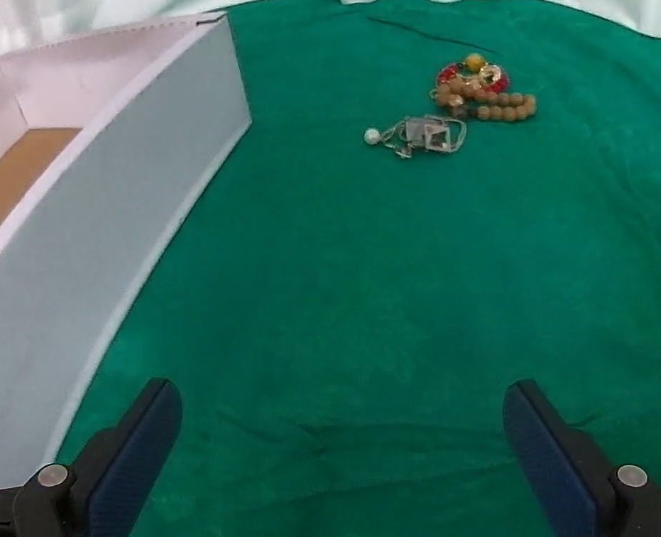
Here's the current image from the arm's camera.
**Question:** Who's closer to the camera, pixel (48, 143) or pixel (101, 398)?
**Answer:** Pixel (101, 398).

**Question:** Determine whether pixel (488, 36) is positioned at a distance of less than 80cm from the camera. Return a boolean.
**Answer:** True

**Question:** Pixel (561, 447) and pixel (554, 189): how much farther off is the second one, in centimetres? A rough figure will do.
**Answer:** About 21cm.

**Question:** How much larger is the depth of pixel (51, 77) than that of pixel (111, 188), in centimetres? A rough figure will do.
**Answer:** About 13cm.

**Question:** What is the Euclidean distance between pixel (48, 143) and pixel (51, 77), in centimetres? A rough figure will do.
**Answer:** About 7cm.

**Question:** So how far is pixel (554, 189) from pixel (488, 36), in centimetres? A rough figure will do.
**Answer:** About 25cm.

**Question:** What is the Euclidean distance between pixel (101, 398) and pixel (111, 188), in centimetres? A rough figure will do.
**Answer:** About 12cm.

